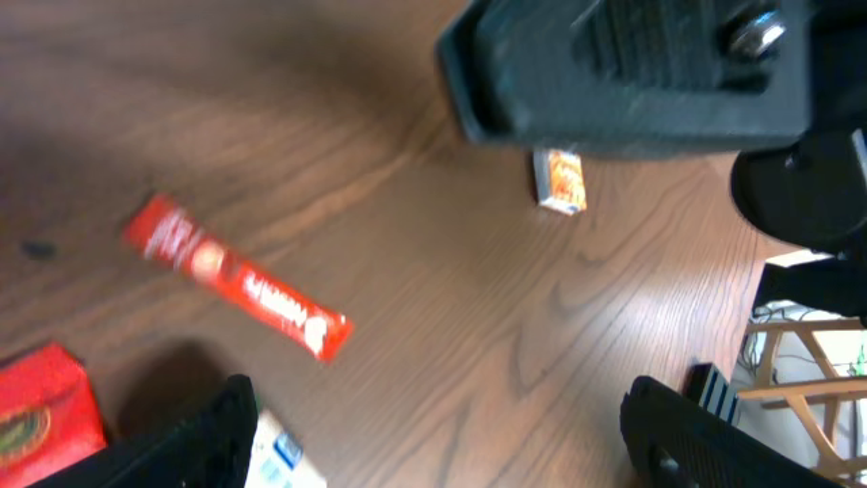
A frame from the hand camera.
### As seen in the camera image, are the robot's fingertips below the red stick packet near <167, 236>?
yep

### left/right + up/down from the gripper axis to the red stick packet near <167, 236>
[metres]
left by 0.176 metres, then down by 0.049 metres

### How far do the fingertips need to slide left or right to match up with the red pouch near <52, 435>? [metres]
left by 0.184 metres

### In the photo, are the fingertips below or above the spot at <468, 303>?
below

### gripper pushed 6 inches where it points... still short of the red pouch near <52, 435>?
nope

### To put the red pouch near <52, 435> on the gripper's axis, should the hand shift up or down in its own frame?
down

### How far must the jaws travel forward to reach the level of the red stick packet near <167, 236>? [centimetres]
about 18.7 centimetres

